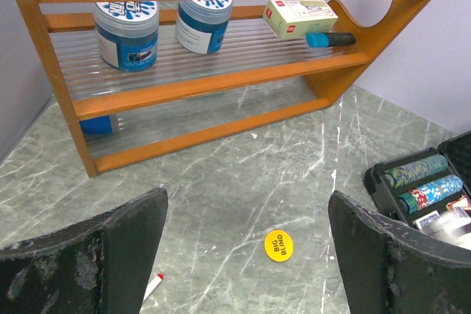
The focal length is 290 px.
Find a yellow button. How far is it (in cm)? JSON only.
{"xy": [279, 245], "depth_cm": 46.2}
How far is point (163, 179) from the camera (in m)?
0.449
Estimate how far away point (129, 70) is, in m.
0.333
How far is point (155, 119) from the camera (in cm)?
49.0
